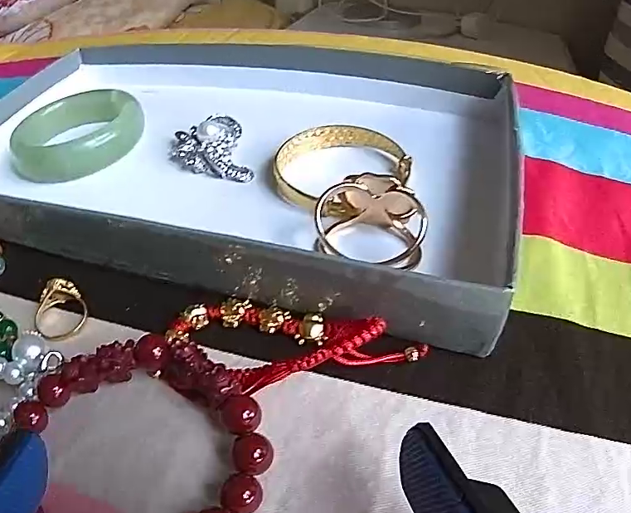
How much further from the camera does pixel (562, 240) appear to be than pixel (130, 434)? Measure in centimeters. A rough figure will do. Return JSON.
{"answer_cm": 6}
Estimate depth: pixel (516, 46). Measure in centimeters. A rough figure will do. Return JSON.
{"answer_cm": 80}
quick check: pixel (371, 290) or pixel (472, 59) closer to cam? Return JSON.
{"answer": "pixel (371, 290)"}
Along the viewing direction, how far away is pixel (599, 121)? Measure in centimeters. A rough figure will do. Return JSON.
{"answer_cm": 29}
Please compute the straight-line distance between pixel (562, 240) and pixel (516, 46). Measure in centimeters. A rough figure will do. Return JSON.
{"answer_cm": 74}
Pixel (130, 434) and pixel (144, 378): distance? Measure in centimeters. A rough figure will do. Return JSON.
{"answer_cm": 2}
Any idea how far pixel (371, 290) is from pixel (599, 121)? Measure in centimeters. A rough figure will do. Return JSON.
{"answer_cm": 24}
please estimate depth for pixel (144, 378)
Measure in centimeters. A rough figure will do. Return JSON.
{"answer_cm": 16}
